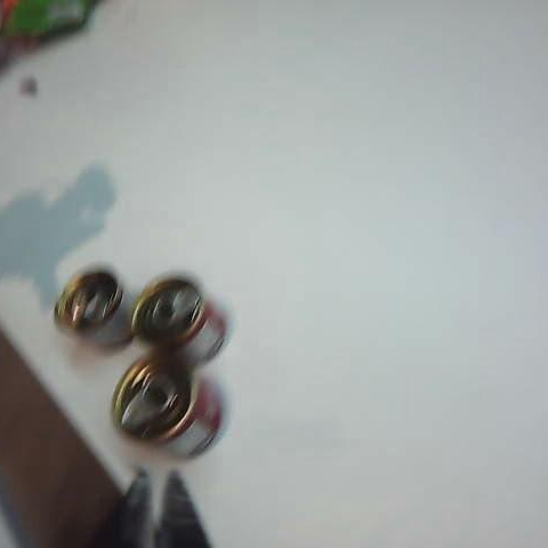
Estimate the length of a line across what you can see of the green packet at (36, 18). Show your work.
Physical size ≈ 12.0 cm
Edges: (7, 18), (86, 18)
Size in the image = 86 − 7 = 79 px
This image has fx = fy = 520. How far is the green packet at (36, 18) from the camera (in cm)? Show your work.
Distance from the camera = focal length × physical size ÷ size in the image = 520 × 12.0 ÷ 79 = 79.0 cm
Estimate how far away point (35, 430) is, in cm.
36.7
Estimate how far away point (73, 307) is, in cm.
36.3
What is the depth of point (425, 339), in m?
0.285
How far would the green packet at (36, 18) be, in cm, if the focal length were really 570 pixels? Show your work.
Distance from the camera = focal length × physical size ÷ size in the image = 570 × 12.0 ÷ 79 = 86.6 cm
